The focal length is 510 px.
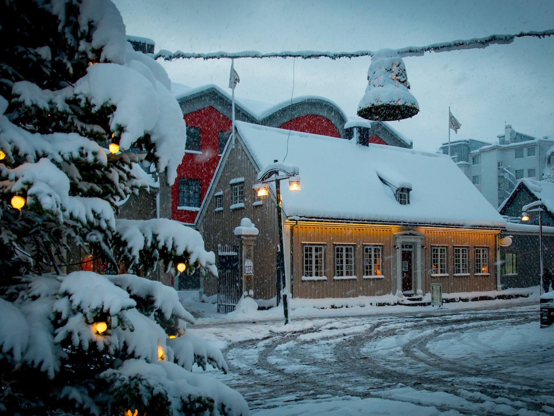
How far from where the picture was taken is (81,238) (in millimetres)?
4310

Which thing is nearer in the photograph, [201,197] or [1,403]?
[1,403]

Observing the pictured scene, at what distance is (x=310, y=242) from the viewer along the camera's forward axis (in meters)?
21.2

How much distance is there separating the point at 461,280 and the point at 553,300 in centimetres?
1156

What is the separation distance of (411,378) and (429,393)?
126cm

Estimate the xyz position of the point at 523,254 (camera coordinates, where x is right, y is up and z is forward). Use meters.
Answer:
(14.83, -2.78, 30.29)

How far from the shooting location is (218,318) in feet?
61.2

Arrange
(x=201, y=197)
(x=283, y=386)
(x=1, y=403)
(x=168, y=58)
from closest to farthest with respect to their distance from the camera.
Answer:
(x=1, y=403) < (x=168, y=58) < (x=283, y=386) < (x=201, y=197)

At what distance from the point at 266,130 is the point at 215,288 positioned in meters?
8.10

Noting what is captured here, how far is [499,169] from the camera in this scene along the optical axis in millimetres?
61117

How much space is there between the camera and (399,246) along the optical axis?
2370cm

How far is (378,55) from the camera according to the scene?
6.05 metres

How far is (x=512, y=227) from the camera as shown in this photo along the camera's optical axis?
29.1 meters

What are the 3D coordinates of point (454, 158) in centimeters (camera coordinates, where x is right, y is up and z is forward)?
(2311, 648, 6593)

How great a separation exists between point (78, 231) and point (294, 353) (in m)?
8.18

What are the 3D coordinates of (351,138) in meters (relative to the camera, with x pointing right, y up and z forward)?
(4.13, 3.87, 28.22)

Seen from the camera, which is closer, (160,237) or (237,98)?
(160,237)

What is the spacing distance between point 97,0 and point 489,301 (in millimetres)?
26327

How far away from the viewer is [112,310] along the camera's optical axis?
10.7ft

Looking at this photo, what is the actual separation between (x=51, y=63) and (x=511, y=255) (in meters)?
30.2

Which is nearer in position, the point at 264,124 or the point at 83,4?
the point at 83,4

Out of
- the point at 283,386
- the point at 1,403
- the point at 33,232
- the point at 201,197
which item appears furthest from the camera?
the point at 201,197

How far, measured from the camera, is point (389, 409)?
6.71 meters
